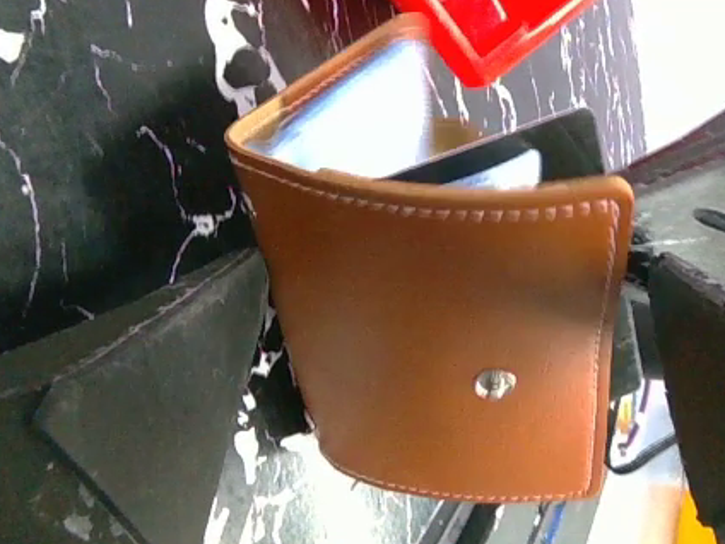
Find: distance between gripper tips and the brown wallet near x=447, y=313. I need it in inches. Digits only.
0.6

